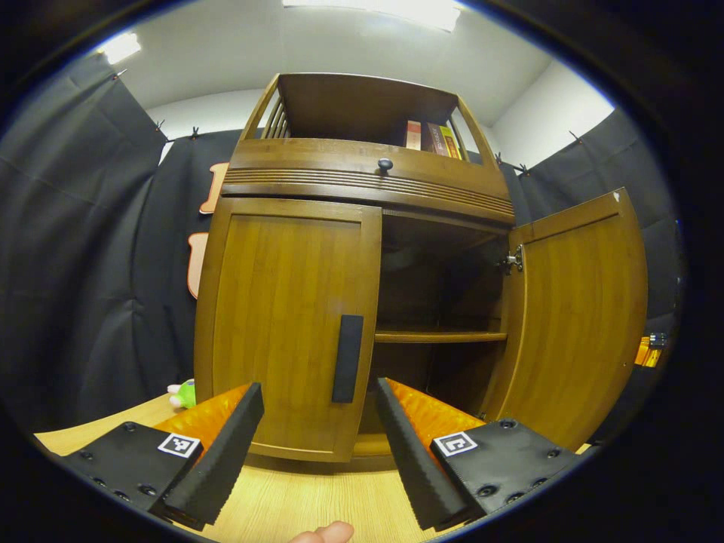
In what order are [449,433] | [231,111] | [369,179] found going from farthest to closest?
1. [231,111]
2. [369,179]
3. [449,433]

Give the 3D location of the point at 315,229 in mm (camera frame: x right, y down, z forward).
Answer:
(-64, -68, 332)

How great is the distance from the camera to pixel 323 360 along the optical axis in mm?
304

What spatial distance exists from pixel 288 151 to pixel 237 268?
9.63 inches

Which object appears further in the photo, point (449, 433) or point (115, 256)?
point (115, 256)

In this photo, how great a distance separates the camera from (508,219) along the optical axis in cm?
38.4

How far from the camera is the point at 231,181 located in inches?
12.94

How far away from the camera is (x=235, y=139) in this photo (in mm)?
855

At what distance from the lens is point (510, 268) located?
37.2 centimetres

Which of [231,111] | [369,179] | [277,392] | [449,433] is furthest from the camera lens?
[231,111]

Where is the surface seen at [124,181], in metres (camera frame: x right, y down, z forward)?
(-0.898, -0.425, 0.525)

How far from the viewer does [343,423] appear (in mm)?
292

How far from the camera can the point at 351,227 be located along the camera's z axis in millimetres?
341

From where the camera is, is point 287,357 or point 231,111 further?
point 231,111

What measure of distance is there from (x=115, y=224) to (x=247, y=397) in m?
0.964

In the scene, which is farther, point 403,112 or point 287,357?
point 403,112

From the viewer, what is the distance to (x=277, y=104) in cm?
51.3

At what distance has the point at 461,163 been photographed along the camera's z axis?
39.5 cm

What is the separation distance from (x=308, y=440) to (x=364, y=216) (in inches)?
15.83

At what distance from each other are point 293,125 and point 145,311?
0.992m

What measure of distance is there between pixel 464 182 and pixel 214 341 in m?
0.505

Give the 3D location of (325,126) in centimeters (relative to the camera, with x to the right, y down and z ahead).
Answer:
(-10.1, -58.5, 70.5)

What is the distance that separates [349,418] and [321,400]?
2.20 inches
